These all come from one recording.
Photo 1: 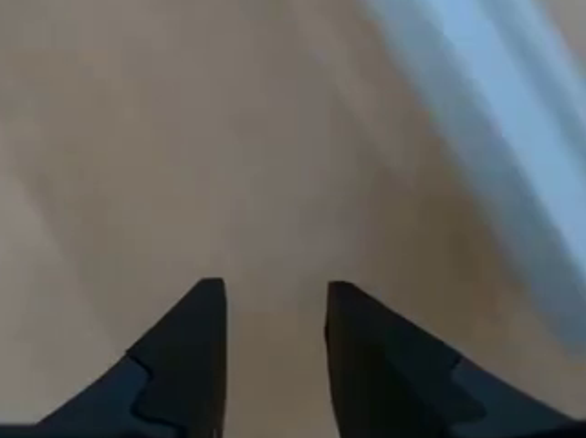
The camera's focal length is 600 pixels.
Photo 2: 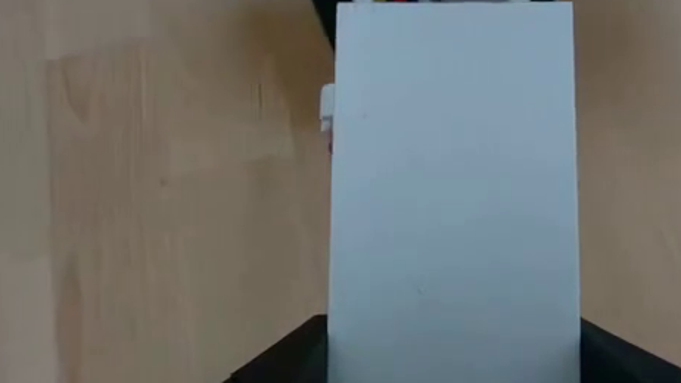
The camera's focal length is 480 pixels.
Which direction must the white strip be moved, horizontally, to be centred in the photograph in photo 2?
left

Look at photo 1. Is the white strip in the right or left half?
right

